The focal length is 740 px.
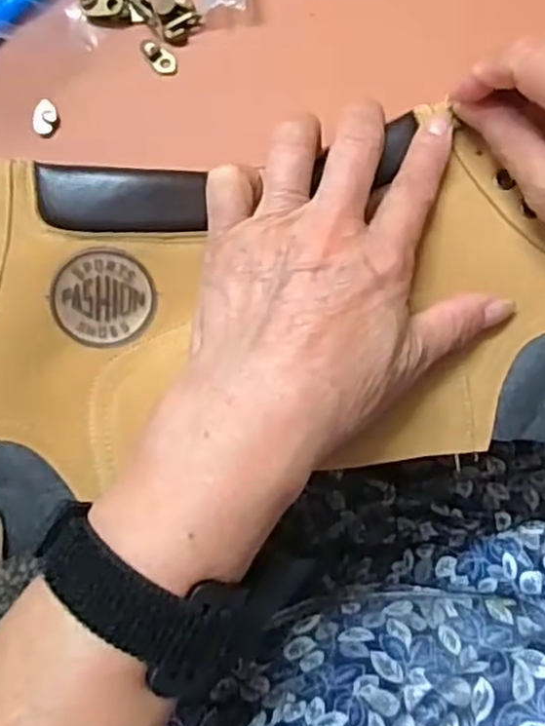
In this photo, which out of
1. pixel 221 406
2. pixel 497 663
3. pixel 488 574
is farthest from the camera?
pixel 488 574

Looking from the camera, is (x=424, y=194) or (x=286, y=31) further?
(x=286, y=31)

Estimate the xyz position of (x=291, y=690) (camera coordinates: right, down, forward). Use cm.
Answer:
(0.8, 12.9, 30.4)

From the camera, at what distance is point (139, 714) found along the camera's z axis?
0.224 metres

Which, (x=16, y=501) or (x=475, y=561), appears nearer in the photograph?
(x=16, y=501)

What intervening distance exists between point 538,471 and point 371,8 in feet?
0.918

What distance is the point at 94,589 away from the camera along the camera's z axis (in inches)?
8.98

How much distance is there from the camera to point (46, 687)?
221mm

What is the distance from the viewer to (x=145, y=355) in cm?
29.9

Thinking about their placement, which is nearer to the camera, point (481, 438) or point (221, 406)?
point (221, 406)

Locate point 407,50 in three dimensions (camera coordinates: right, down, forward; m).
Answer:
(0.060, -0.139, 0.316)

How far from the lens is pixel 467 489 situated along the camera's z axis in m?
0.447

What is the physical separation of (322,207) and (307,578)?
29.7 centimetres

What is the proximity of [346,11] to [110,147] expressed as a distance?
0.121m

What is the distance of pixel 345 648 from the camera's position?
12.18 inches

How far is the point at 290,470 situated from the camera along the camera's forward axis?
235 mm

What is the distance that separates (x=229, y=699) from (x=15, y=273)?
0.645ft

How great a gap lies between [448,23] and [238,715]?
0.308 metres

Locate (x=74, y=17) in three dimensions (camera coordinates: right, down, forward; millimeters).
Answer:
(-85, -150, 311)

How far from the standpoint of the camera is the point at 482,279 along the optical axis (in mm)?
297

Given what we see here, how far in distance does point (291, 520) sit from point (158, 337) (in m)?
0.247

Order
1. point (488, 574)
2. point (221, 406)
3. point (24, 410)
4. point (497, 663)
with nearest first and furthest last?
1. point (221, 406)
2. point (497, 663)
3. point (24, 410)
4. point (488, 574)

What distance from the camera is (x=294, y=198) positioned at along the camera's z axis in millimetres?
260
